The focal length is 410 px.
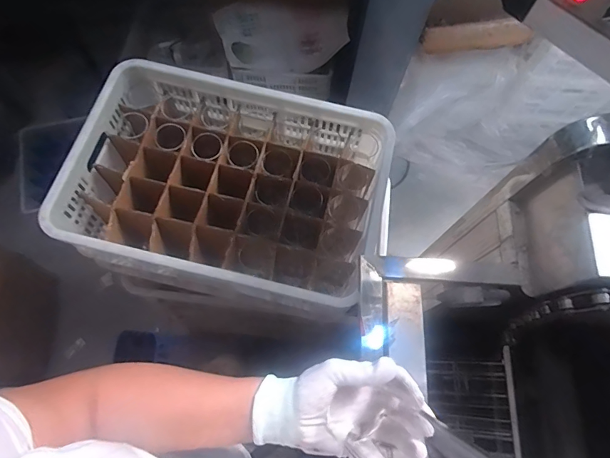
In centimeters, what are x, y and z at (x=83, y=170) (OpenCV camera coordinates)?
(-45.4, -11.9, 84.7)

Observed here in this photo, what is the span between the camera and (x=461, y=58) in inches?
60.76

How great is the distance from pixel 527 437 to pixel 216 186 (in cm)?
101.5

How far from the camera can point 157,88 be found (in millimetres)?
935

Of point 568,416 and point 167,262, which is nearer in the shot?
point 167,262

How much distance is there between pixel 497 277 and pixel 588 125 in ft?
0.987

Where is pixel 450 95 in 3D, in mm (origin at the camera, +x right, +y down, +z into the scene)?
(519, -478, 1478)

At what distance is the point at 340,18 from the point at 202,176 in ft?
3.705

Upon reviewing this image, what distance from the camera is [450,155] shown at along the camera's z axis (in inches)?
78.82

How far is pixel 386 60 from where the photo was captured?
1.323 m

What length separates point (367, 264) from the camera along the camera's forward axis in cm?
73.3

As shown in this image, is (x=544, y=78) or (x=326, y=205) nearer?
(x=326, y=205)

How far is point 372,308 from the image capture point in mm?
711

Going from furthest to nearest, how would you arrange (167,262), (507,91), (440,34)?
(507,91), (440,34), (167,262)

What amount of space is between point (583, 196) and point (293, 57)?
138.0cm

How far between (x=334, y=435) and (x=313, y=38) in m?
1.652

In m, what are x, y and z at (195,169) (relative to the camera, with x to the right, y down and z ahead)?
(-0.237, -0.129, 0.894)

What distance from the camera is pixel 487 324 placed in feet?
3.624

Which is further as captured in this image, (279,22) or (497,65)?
(279,22)

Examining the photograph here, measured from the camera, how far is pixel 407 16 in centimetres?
117.9

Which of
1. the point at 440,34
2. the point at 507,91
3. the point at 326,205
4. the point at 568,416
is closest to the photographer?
the point at 326,205

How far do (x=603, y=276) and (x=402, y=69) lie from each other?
98.7 centimetres

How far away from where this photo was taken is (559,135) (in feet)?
2.158
